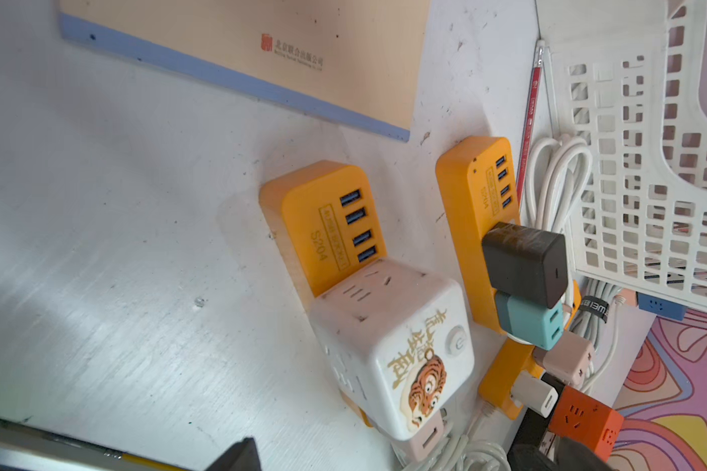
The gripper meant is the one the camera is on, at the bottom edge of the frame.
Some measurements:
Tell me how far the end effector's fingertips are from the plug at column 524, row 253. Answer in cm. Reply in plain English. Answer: 17.0 centimetres in a straight line.
